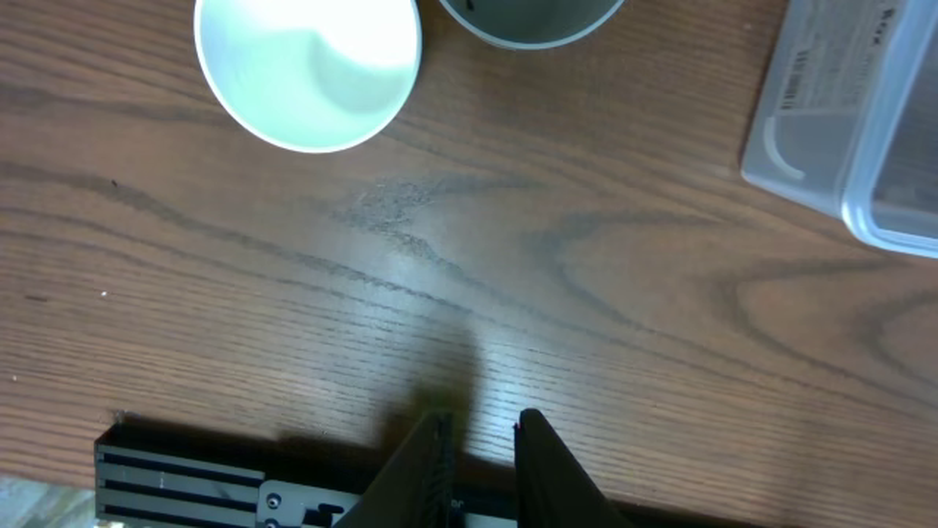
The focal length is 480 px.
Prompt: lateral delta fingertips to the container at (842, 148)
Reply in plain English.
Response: About 0.139 m to the right, I think.

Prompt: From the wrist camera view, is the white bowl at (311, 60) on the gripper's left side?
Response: yes

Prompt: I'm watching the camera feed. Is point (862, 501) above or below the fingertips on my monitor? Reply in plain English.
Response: Point (862, 501) appears below the fingertips in the photo.

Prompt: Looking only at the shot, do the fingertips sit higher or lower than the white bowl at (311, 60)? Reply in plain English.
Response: The fingertips are lower in the shot.

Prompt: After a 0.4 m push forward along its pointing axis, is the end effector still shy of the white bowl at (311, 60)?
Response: no

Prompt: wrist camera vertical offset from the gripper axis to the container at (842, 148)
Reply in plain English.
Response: Just 0.033 m up.

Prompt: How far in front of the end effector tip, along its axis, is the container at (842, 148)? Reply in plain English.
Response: 0.108 m more.

